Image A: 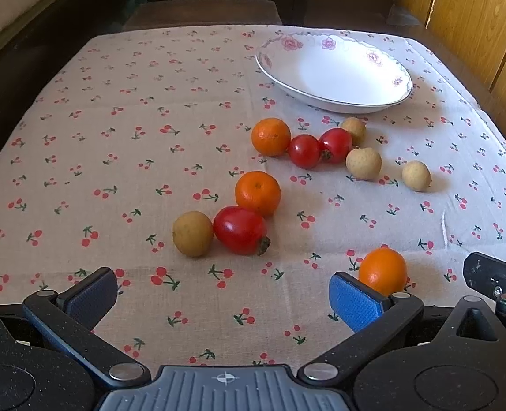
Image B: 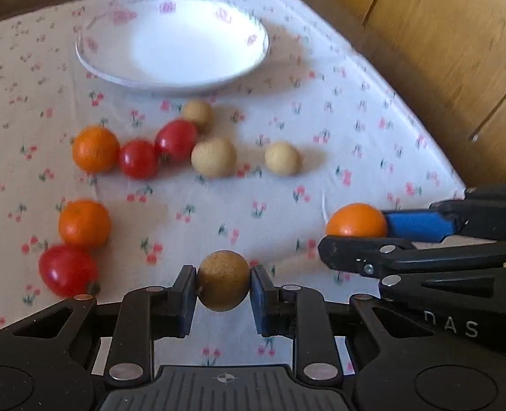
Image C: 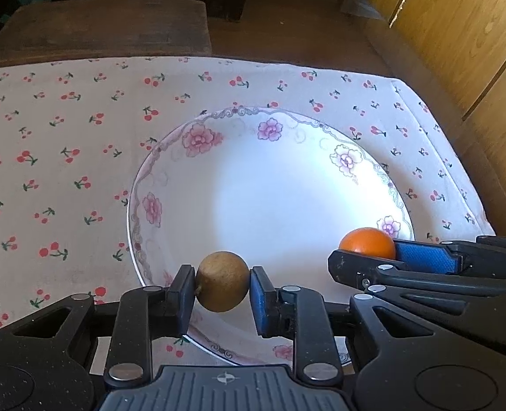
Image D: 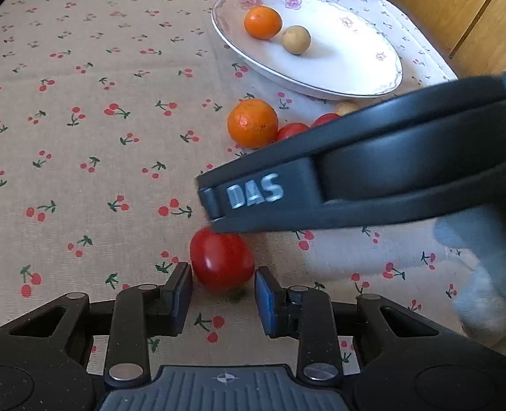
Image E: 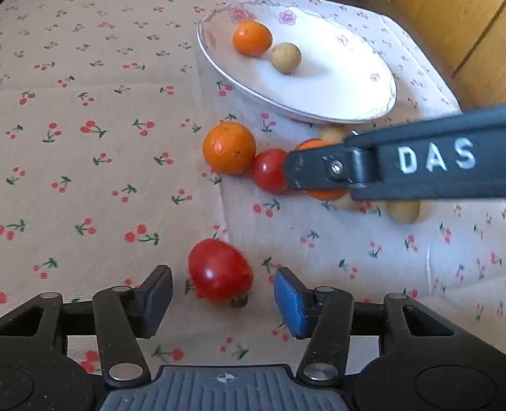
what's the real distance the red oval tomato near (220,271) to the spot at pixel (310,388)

It comes to 9.2 cm.

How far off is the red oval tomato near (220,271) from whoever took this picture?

Depth: 14.6 cm.

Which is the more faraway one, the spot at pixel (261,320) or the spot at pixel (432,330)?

The spot at pixel (261,320) is more distant.

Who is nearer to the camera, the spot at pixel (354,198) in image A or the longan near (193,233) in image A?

The longan near (193,233) in image A, by the look of it.

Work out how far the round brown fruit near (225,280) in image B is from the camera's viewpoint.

Roughly 14.5 cm.

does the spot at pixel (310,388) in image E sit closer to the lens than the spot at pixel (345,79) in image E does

yes

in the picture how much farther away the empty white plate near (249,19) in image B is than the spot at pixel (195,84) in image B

About 6.2 cm further away.

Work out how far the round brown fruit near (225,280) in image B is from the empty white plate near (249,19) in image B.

Looks like 28.5 cm.

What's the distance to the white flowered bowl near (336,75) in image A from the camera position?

Somewhere near 38.7 cm.

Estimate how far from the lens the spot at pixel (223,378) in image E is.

Somewhere near 6.0 cm.

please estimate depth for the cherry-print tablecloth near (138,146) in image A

About 28.8 cm from the camera.

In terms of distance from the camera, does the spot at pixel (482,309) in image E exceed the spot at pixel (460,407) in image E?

yes

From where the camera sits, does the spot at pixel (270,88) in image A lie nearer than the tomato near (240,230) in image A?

no

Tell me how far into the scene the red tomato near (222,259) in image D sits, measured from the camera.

The depth is 14.9 cm.

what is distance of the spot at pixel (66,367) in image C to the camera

5.6 cm, roughly.

